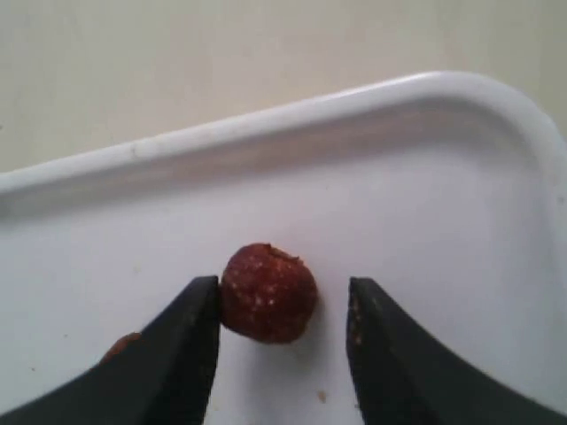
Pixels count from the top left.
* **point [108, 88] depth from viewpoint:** 144 mm.
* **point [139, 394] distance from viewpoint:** 65 mm.
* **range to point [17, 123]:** 158 mm.
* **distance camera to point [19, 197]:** 163 mm.
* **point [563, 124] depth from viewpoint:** 107 mm.
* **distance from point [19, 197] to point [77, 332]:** 55 mm.
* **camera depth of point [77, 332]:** 165 mm.
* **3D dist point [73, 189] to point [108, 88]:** 39 mm.
